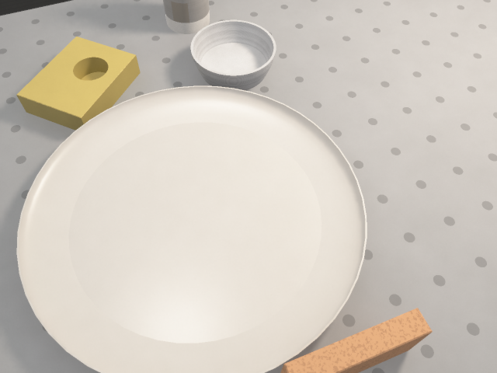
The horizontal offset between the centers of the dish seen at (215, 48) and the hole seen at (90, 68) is 14.6cm.
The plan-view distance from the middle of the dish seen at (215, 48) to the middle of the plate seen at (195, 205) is 19.0cm.
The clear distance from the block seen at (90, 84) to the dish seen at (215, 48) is 5.7cm.
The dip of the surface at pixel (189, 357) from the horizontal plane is 17°.
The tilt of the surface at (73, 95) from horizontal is 0°.
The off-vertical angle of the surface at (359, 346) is 90°.
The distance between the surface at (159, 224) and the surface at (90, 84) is 16.6cm.
